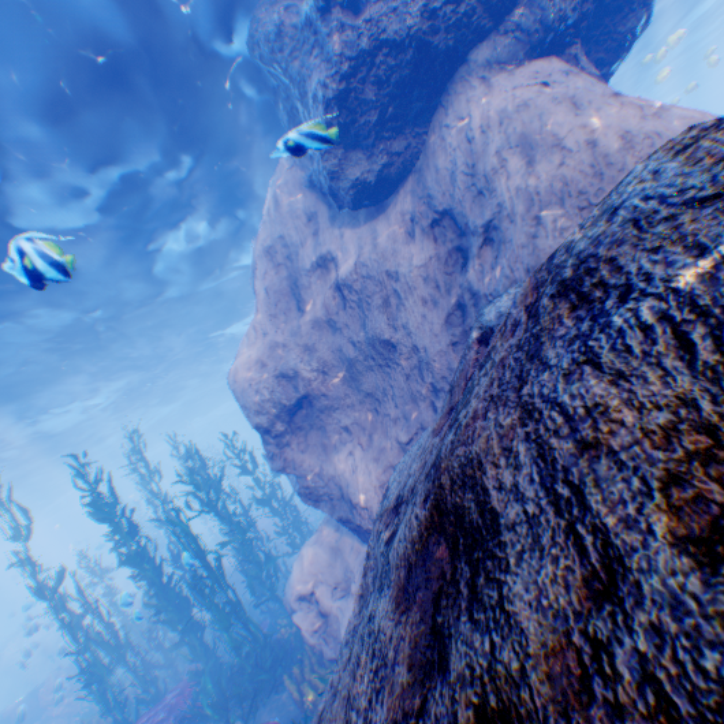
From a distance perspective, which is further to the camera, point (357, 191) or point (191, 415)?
point (191, 415)

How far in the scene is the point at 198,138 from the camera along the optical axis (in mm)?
11121

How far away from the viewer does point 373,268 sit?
811cm

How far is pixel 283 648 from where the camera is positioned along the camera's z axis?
33.5 feet

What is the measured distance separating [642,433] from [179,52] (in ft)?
35.0

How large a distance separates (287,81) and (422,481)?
28.6 feet

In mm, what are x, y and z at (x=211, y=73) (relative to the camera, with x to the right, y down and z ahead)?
(-3195, -6186, 9497)

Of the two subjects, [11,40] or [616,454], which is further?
[11,40]

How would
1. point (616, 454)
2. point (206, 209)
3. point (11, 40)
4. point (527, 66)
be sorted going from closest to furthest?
point (616, 454)
point (527, 66)
point (11, 40)
point (206, 209)

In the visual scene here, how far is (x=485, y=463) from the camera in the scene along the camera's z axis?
1.66 m

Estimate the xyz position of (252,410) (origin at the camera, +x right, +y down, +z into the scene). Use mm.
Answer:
(-2235, 990, 9175)

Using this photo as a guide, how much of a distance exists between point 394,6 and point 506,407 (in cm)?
725

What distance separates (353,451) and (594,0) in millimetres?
8326

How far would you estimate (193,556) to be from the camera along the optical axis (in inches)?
412

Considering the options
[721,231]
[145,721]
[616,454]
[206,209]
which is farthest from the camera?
[206,209]

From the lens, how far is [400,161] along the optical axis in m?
7.71

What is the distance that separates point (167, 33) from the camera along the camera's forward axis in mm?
8166

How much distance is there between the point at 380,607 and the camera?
2.20 metres

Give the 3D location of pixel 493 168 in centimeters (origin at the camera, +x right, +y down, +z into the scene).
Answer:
(186, -272, 600)

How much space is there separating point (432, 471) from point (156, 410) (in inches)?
1598

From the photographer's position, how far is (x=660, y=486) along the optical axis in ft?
3.16

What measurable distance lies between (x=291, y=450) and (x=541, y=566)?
8.31m

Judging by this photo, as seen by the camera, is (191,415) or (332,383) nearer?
(332,383)
